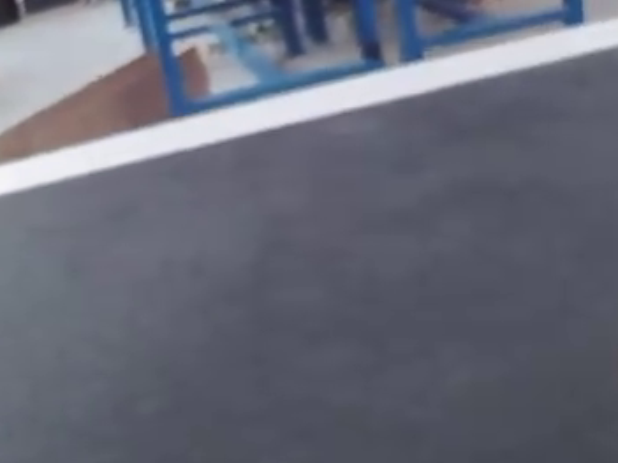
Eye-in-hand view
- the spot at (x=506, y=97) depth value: 949 mm
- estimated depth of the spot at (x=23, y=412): 555 mm
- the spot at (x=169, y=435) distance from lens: 513 mm
